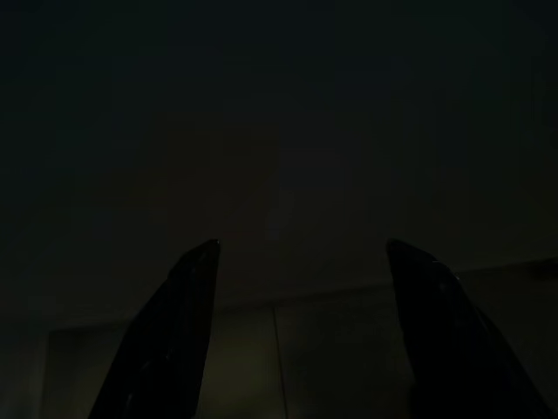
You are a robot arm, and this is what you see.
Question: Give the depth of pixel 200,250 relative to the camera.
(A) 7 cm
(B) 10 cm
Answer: B

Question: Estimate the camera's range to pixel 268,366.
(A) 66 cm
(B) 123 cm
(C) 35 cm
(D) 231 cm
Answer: A

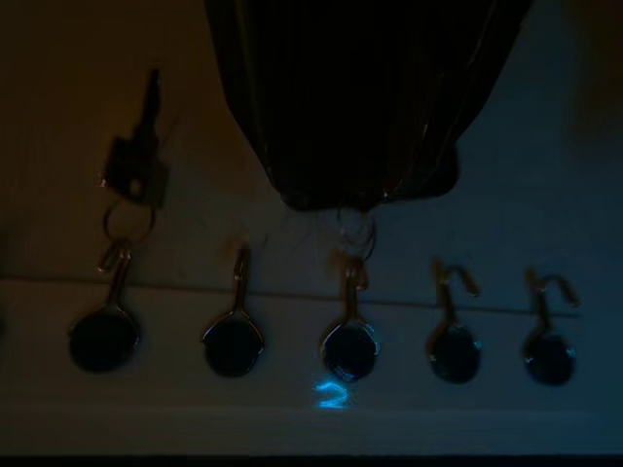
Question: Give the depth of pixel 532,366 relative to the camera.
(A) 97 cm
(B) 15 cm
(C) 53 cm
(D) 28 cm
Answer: B

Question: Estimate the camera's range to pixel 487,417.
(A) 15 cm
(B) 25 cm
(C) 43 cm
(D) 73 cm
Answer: A

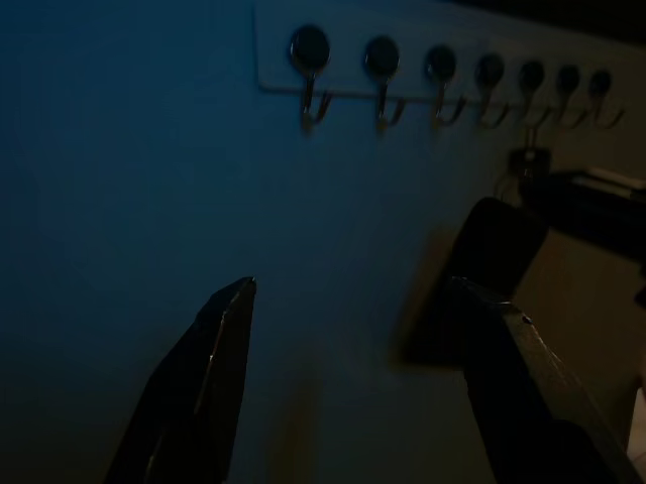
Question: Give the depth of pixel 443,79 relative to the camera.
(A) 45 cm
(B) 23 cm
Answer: B

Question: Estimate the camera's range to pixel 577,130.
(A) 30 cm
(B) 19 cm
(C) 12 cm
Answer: A

